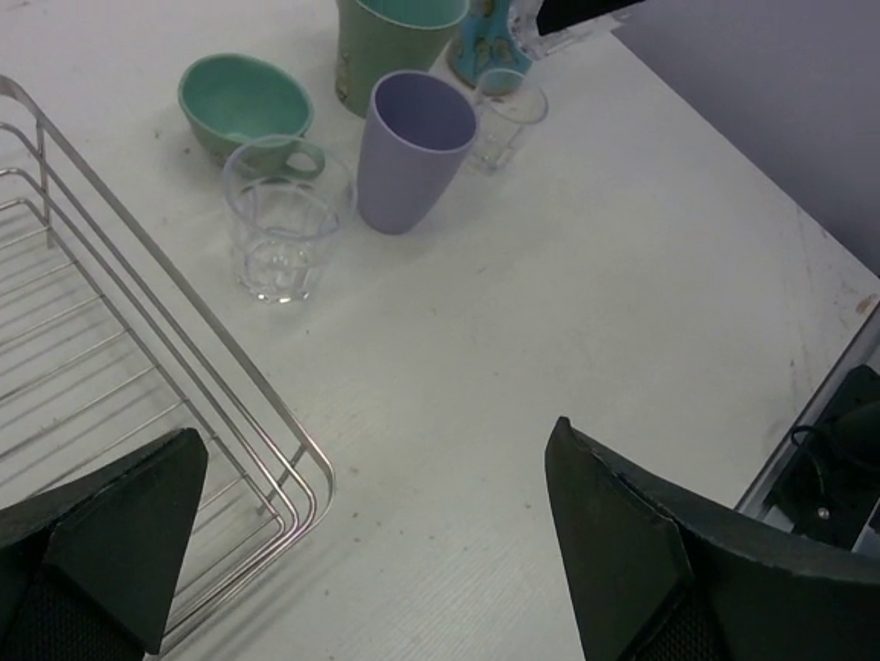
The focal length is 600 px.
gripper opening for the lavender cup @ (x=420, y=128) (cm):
7
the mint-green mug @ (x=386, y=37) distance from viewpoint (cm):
45
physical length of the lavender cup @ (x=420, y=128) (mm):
115
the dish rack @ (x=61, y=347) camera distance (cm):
38
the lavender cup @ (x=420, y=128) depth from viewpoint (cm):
45
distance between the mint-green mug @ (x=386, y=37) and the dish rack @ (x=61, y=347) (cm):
32
